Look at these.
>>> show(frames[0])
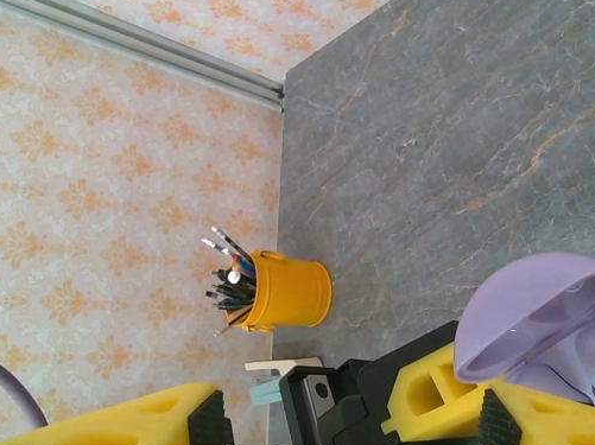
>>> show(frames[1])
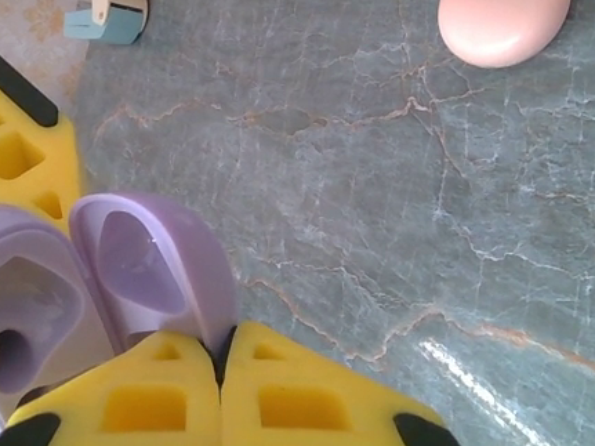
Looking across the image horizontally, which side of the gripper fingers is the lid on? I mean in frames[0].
Right
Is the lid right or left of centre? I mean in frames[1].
Left
